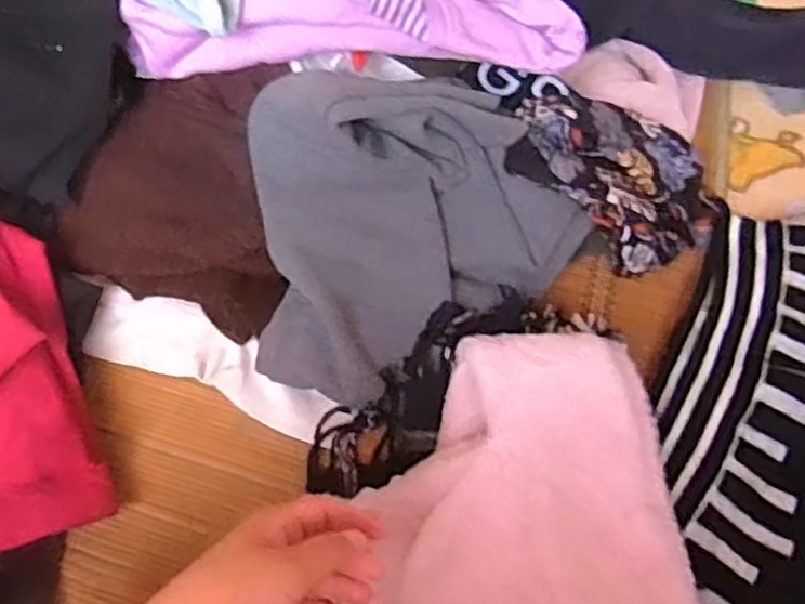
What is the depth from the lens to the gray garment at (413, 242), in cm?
61.5
